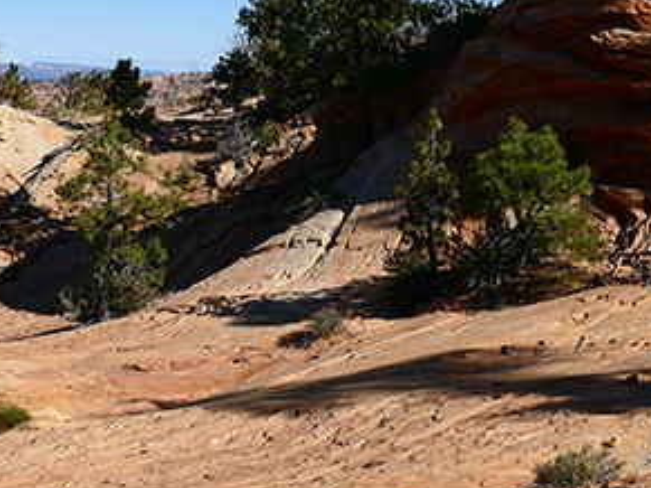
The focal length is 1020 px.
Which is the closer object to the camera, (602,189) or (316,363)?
(316,363)

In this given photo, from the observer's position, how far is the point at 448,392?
10800 mm

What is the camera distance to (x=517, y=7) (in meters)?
19.7

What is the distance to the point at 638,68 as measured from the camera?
18.1m

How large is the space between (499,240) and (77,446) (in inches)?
313

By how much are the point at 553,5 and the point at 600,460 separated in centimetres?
1269

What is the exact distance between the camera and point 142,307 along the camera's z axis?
66.8 ft

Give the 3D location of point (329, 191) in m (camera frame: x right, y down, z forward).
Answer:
(0.05, -1.13, 22.03)

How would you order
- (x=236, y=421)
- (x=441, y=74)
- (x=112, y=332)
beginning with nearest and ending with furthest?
(x=236, y=421)
(x=112, y=332)
(x=441, y=74)

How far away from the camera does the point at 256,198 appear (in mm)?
25069

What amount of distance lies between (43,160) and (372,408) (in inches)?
741

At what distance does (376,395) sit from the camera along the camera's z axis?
11173 mm

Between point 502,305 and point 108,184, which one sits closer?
point 502,305

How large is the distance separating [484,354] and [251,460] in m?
3.54

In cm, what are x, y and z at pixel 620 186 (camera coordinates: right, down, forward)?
(499, -99, 1846)

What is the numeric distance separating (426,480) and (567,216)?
8.03 metres

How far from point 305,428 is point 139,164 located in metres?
12.8

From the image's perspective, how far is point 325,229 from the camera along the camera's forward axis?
20631 millimetres

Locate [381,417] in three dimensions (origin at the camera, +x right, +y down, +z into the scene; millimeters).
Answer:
(528, 1731, 10435)

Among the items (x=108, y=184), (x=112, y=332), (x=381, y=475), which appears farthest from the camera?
(x=108, y=184)

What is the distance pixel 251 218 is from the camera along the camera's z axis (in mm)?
24191

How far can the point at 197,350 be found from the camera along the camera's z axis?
16.1 metres

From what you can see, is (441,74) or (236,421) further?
(441,74)
